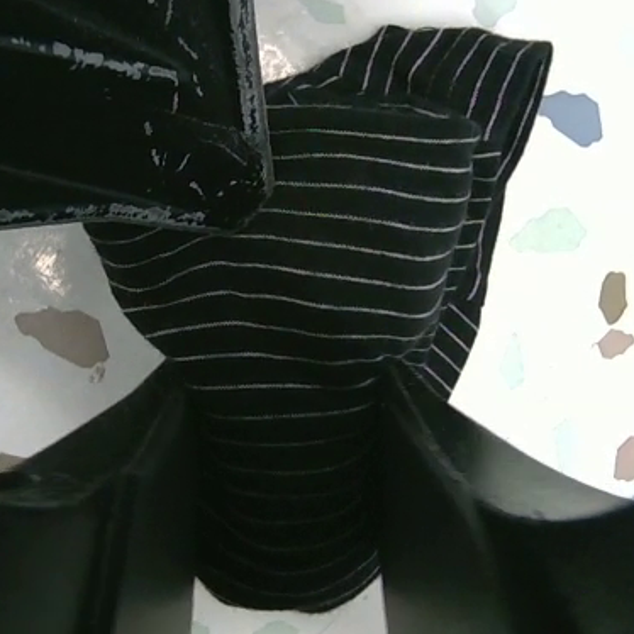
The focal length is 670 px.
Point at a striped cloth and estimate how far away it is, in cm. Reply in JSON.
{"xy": [356, 272], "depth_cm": 10.7}
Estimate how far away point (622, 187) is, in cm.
16.5
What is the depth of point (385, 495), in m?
0.110
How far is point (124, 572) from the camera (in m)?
0.069
